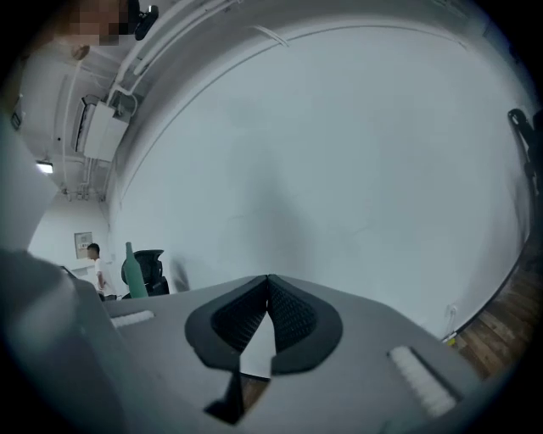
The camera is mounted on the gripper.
Of point (351, 138) and point (228, 186), the shallower in depth is point (351, 138).
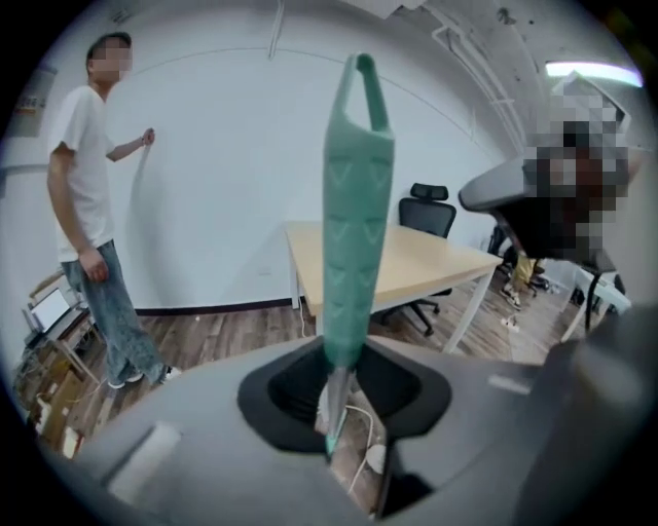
Of point (281, 321) and point (272, 142), the shallower in depth is point (272, 142).
